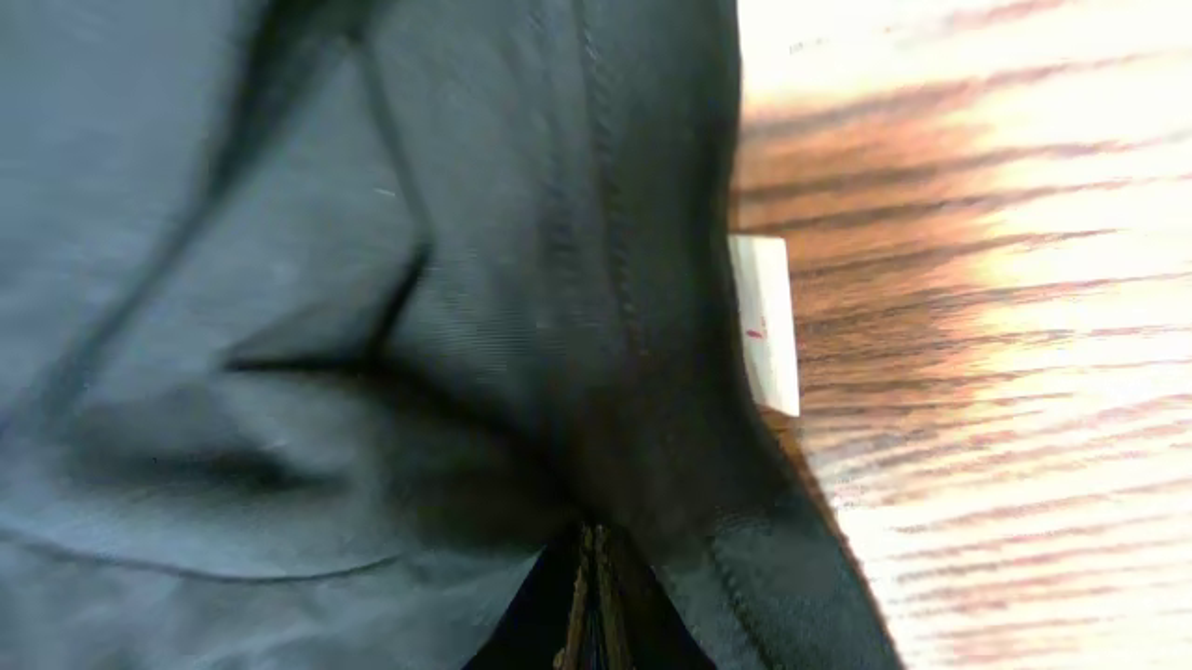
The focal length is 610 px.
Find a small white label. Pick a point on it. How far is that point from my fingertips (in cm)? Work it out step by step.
Where the fingertips would meet: pixel (589, 554), depth ≈ 9.5 cm
Small white label: pixel (762, 348), depth ≈ 9.3 cm
Ahead = object depth - fingertip depth = 9.3 - 9.5 = -0.2 cm
Right of the fingertips ≈ 2.7 cm
Down from the fingertips ≈ -3.2 cm
Straight-line distance = √(ahead² + right² + down²) = √((-0.2)² + 2.7² + (-3.2)²) = 4.2 cm
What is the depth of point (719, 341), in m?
0.09
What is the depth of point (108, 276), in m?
0.11
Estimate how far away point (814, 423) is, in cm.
9.5
